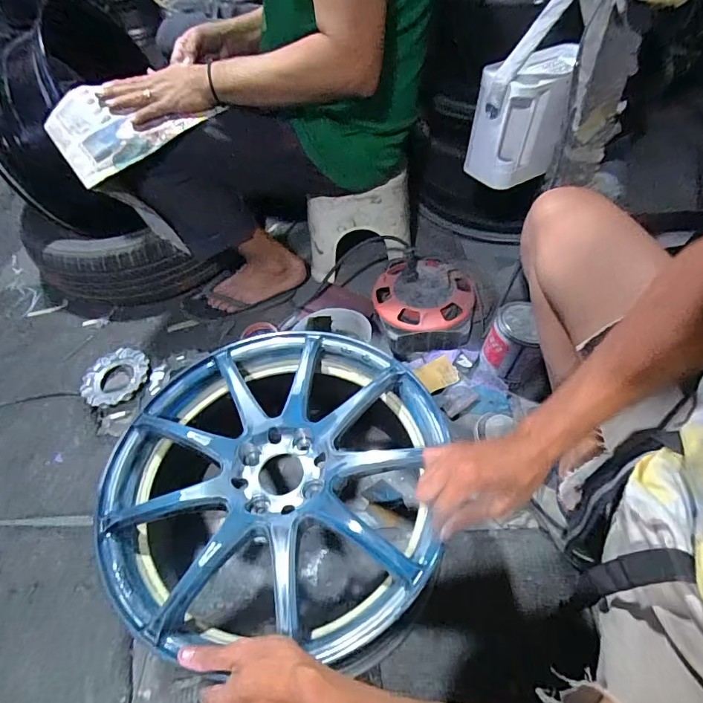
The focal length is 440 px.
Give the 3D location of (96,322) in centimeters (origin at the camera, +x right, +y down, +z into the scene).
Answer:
(-57.0, -6.6, 97.8)

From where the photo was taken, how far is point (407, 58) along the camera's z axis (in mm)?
698

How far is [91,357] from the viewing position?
0.923 m

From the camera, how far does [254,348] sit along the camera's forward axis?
676mm

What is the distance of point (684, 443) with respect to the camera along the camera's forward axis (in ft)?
1.215

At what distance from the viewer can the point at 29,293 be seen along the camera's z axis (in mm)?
1048

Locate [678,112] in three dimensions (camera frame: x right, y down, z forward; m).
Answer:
(0.889, -0.649, 1.189)

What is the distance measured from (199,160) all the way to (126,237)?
0.296m

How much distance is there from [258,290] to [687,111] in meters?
1.250

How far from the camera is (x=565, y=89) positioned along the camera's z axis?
62.0cm

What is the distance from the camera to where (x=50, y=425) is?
82.2cm

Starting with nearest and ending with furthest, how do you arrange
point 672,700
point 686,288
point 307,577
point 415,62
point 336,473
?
1. point 672,700
2. point 686,288
3. point 336,473
4. point 307,577
5. point 415,62

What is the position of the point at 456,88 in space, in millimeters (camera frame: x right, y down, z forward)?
(209, -521, 869)

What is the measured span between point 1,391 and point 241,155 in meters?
0.666

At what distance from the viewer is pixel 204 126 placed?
2.197ft

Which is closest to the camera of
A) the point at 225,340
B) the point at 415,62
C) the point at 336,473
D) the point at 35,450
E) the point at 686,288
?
the point at 686,288

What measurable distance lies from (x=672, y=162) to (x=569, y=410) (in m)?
1.269

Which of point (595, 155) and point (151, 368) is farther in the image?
point (151, 368)

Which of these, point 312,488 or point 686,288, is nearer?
point 686,288

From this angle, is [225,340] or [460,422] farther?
[225,340]

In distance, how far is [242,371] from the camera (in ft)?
2.232

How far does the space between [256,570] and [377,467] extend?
0.270 meters

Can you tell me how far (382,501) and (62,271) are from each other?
31.70 inches
